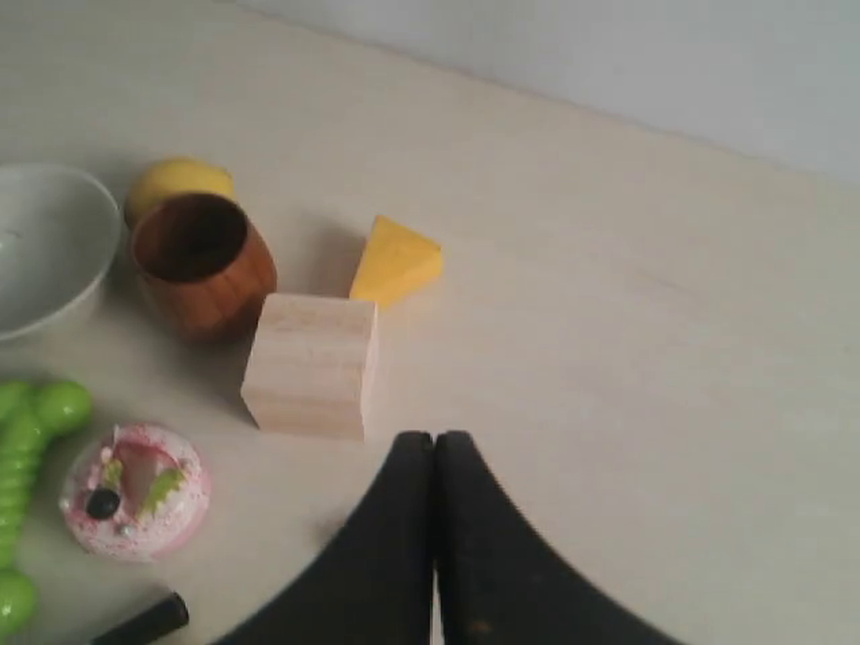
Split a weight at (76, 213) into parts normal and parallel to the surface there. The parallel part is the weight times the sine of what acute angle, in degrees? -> 53 degrees
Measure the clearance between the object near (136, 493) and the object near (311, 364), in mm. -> 32 millimetres
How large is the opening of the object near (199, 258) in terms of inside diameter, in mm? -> 60 millimetres
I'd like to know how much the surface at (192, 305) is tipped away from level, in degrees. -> 83 degrees
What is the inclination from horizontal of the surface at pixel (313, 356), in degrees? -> 0 degrees
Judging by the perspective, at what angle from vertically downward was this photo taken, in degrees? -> 30 degrees
